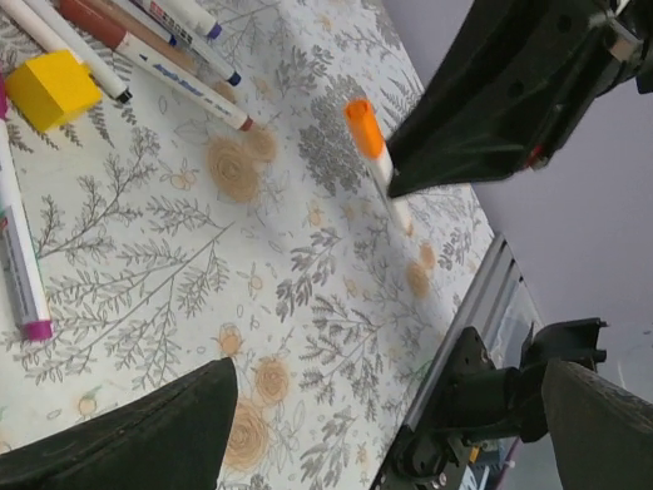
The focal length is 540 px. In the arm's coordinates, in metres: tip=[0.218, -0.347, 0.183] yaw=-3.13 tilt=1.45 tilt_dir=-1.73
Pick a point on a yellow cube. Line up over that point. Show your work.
Yellow cube: pixel (50, 88)
Going straight down, the gripper lands at: (80, 454)
Offset right in the image ≈ -0.070 m
Offset up in the image ≈ 0.149 m
Image right, in the arm's axes = (cos(yaw), sin(yaw)) = (cos(-3.13), sin(-3.13)) = (-1.000, -0.012)
Image up, in the arm's axes = (-sin(yaw), cos(yaw)) = (0.012, -1.000)
Move = offset right × image right + offset up × image up = -0.070 × (-1.000, -0.012) + 0.149 × (0.012, -1.000) = (0.072, -0.148) m
Target = tip + move = (0.218, -0.347) + (0.072, -0.148) = (0.290, -0.495) m
Distance to move = √(0.072² + (-0.148)²) = 0.165 m
Lined up before the move (within 0.02 m)? 0.165 ≥ 0.02, so no
